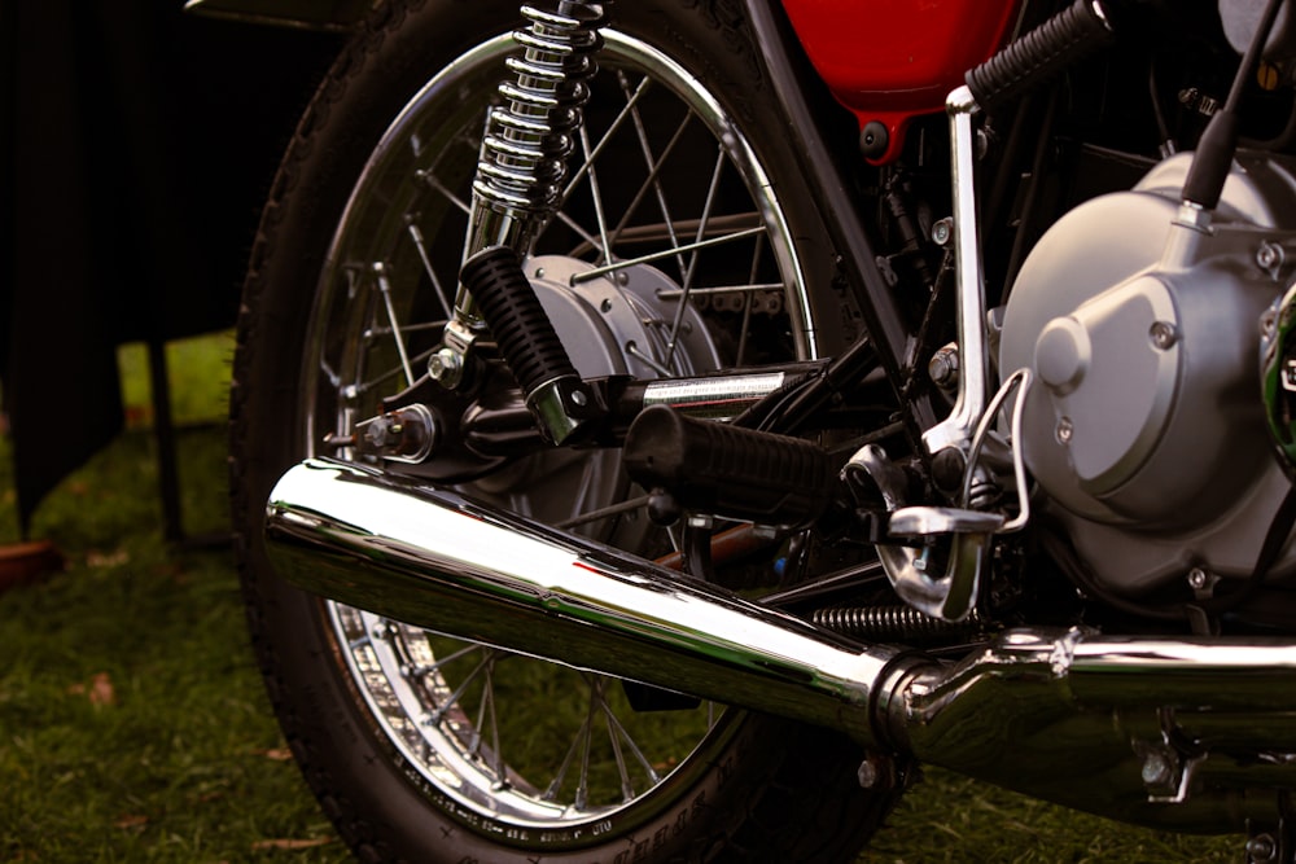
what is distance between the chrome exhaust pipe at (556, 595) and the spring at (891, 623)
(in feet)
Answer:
0.6
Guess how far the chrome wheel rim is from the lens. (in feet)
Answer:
5.2
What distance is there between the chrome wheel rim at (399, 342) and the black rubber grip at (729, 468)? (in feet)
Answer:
1.6
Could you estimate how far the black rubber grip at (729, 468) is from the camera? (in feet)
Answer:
3.8
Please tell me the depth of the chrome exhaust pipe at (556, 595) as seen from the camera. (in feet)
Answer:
4.1
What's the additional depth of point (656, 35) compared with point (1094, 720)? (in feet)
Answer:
0.9
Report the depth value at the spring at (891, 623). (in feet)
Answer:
4.0
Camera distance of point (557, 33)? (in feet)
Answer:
4.4
